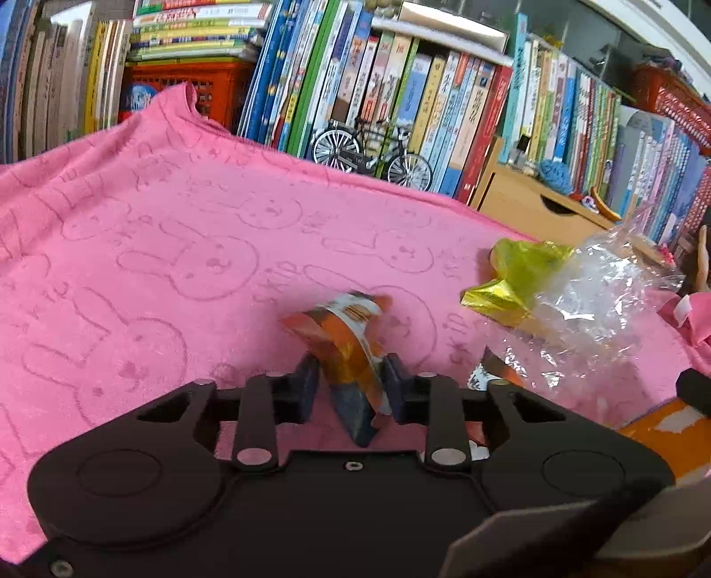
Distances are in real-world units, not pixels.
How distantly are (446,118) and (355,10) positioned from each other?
0.667ft

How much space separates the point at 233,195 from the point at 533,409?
31.3 cm

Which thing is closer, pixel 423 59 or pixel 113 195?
pixel 113 195

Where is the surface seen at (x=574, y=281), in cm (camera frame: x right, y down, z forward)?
(13.7, 0.0, 17.4)

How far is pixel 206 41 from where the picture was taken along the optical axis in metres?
0.338

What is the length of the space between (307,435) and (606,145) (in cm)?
59.0

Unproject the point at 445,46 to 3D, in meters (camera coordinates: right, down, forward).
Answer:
(0.125, -0.323, 0.360)

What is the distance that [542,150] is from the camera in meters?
0.430

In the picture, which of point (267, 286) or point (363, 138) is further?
point (363, 138)

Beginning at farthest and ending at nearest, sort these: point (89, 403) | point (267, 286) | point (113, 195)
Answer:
point (113, 195), point (267, 286), point (89, 403)

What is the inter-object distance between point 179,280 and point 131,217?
0.102 metres

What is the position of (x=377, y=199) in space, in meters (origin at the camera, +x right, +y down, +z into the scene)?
(0.027, -0.097, 0.385)

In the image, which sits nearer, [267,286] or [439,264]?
[267,286]

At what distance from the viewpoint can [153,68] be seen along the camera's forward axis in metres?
0.354

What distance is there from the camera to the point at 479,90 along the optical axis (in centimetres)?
38.0

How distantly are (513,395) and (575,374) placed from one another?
147 mm

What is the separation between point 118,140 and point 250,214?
0.685 feet

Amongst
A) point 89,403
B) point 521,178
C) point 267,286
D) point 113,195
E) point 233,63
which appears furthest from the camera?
point 521,178

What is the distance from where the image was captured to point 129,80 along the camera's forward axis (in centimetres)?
36.3

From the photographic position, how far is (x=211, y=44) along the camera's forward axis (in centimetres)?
33.9

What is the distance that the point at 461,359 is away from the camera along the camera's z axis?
208mm

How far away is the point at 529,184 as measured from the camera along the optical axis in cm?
41.8

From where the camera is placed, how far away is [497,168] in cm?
41.8
